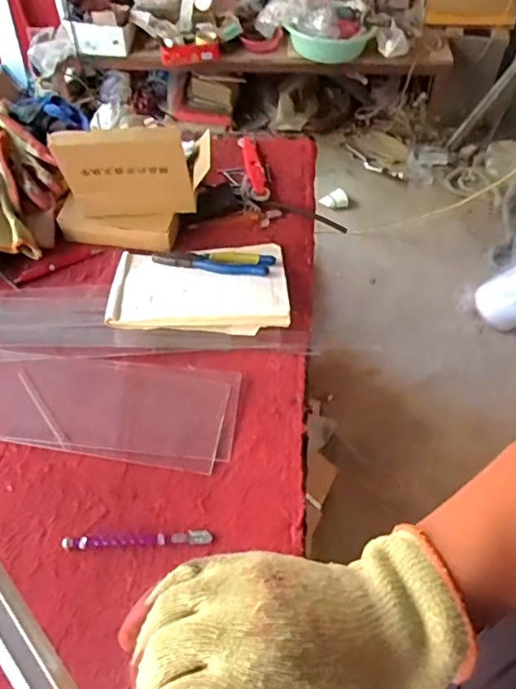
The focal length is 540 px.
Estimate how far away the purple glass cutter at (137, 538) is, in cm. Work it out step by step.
Opposite edges: (60, 543), (214, 536)
Actual span parallel to the image plane ~ 17.6 cm
Span in the image = sqrt((214 - 60)**2 + (543 - 536)**2) = 154 px
Depth = focal length * actual span / span in the image = 540 * 17.6 / 154 = 61.7 cm
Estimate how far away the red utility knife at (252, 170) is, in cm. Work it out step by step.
Opposite edges: (243, 136), (264, 196)
Actual span parallel to the image plane ~ 11.7 cm
Span in the image = sqrt((264 - 243)**2 + (196 - 136)**2) = 64 px
Depth = focal length * actual span / span in the image = 540 * 11.7 / 64 = 98.7 cm
